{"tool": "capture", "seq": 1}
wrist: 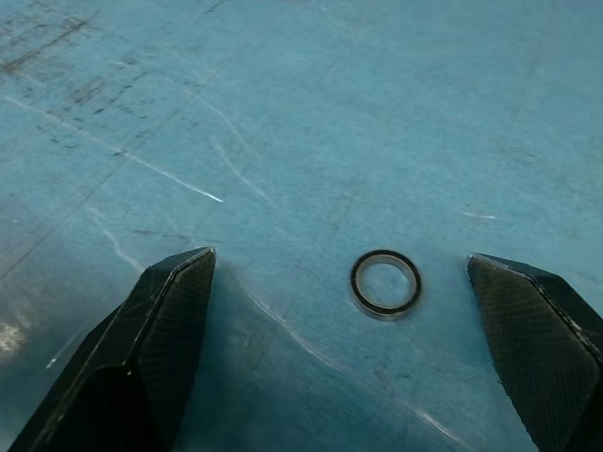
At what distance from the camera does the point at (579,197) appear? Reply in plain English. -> It's roughly 12.9 cm from the lens.
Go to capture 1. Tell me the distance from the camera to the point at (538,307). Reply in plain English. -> 7.4 cm, roughly.
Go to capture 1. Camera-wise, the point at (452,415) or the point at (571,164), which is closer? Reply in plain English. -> Closer: the point at (452,415)
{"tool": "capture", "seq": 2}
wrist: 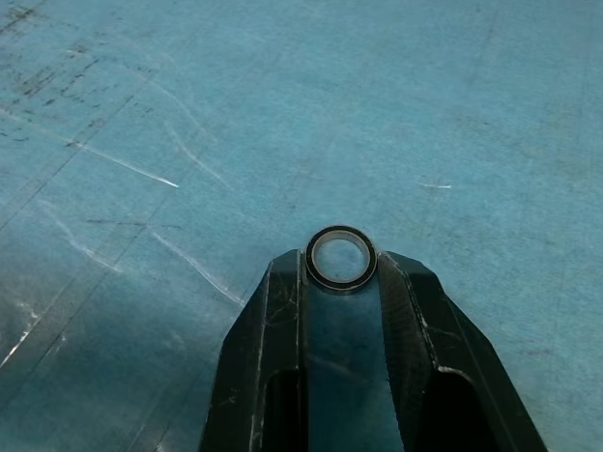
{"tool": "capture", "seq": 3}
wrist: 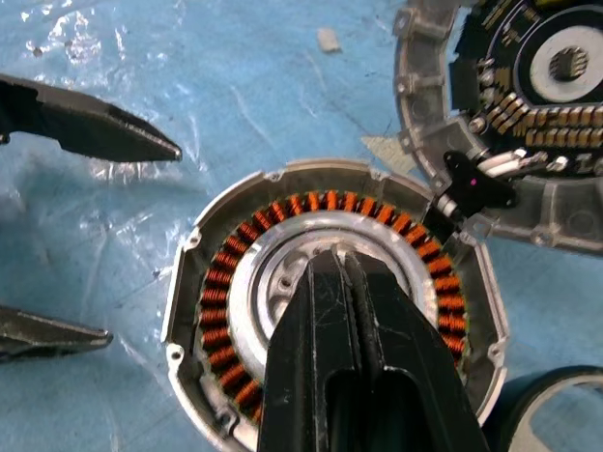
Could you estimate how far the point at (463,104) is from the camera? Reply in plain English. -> Its depth is about 10.5 cm.
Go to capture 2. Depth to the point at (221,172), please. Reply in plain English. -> The point at (221,172) sits about 12.6 cm away.
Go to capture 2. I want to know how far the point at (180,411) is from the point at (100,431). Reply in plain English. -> Somewhere around 1.8 cm.
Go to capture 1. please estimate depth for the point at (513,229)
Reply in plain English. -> 12.1 cm or so.
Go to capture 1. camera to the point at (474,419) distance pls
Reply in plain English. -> The camera is 8.9 cm from the point at (474,419).
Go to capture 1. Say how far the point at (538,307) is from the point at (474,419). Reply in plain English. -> Roughly 3.3 cm.
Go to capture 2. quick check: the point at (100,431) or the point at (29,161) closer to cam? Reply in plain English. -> It's the point at (100,431).
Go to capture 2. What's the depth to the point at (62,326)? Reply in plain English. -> I'd estimate 9.7 cm.
